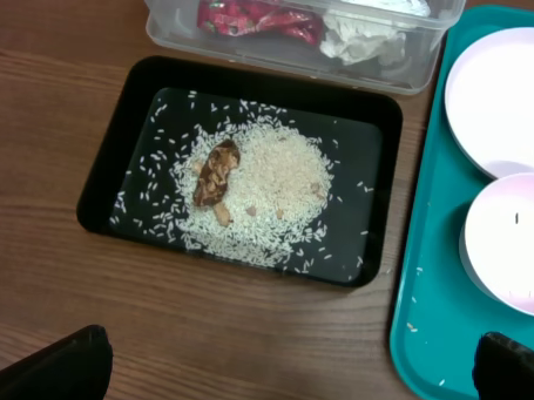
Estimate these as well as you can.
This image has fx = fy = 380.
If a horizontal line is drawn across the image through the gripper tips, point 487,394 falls below it.
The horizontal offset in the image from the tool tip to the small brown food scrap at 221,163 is 2.8 inches to the left.
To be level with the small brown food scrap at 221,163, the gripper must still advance 10.9 inches.
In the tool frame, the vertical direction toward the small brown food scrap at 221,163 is down.
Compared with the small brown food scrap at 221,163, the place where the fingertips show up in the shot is lower.
